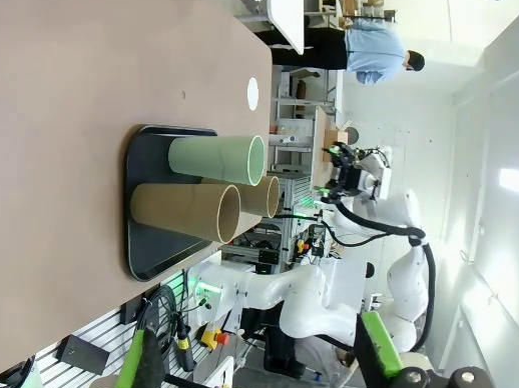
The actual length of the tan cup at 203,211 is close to 170 millimeters.
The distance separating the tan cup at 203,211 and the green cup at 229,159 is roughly 128 millimeters.
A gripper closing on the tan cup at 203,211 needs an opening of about 72 millimeters.
